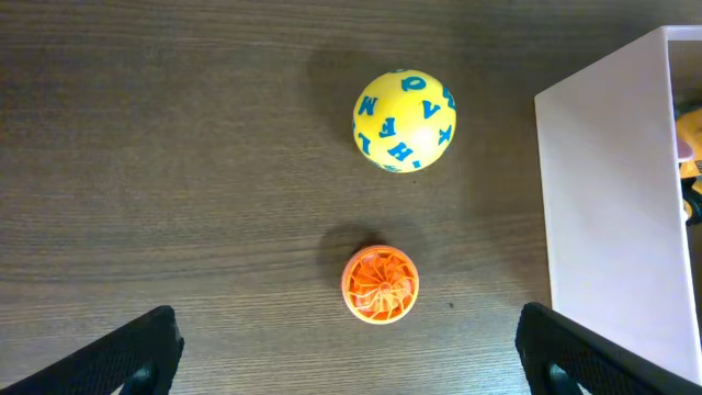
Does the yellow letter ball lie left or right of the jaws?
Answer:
Pretty sure it's right.
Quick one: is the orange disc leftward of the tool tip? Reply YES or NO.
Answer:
NO
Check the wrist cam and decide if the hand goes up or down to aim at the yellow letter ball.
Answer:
Up, as the camera sees it.
